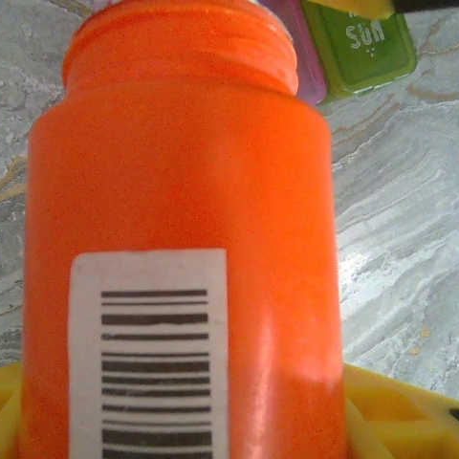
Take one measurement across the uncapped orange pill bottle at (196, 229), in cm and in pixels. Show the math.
Actual size ≈ 5.3 cm
Edges: (26, 229), (334, 229)
Size in pixels = 334 − 26 = 308 px
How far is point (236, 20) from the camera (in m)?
0.06
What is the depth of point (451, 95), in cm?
13.7
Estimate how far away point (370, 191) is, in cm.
12.9
